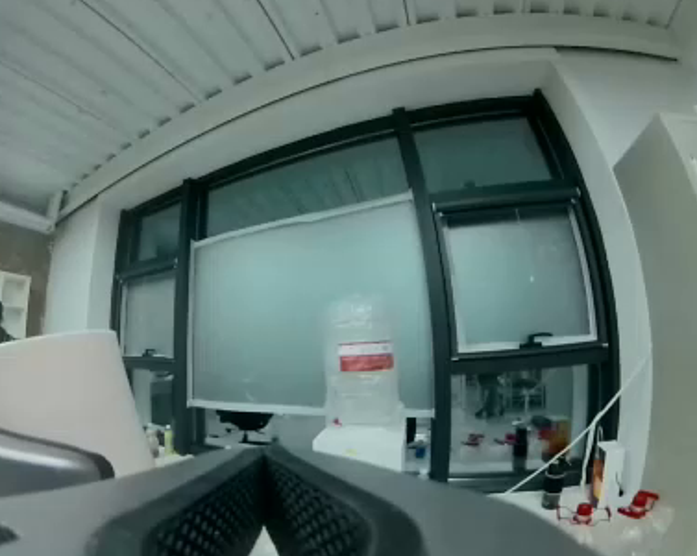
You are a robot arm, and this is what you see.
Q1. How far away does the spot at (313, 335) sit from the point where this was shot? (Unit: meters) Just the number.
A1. 1.604

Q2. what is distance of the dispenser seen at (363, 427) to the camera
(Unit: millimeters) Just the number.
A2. 913

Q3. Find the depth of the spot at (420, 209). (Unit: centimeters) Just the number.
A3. 156.4

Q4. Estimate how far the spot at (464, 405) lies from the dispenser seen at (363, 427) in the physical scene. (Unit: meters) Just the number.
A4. 0.861

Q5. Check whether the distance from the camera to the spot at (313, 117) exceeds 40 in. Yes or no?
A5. Yes

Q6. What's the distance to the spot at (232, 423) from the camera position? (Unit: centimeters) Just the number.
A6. 165.3

